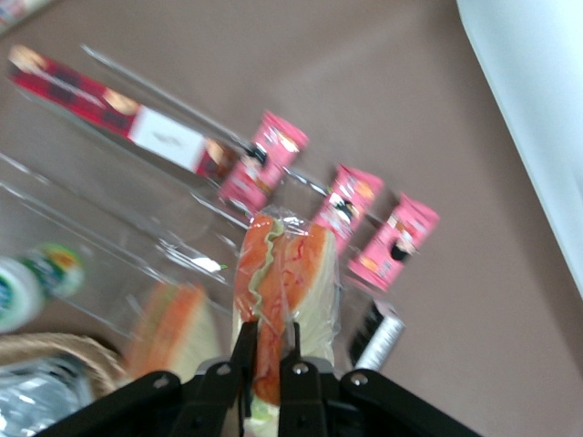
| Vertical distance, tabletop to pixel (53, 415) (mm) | 84 |
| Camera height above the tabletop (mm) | 500 |
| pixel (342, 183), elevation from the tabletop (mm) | 65 |
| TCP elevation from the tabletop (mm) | 352 |
